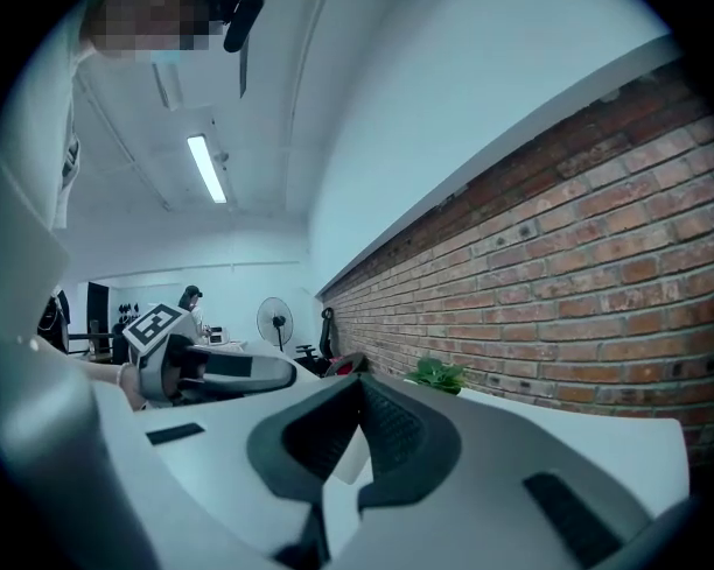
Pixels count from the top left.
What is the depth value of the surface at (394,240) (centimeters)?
~103.0 centimeters
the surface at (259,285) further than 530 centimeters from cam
no
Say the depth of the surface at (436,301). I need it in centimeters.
~75.0 centimeters
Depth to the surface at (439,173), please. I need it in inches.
~20.6 inches
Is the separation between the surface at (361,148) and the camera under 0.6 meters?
no
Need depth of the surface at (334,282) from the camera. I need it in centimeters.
~209.0 centimeters
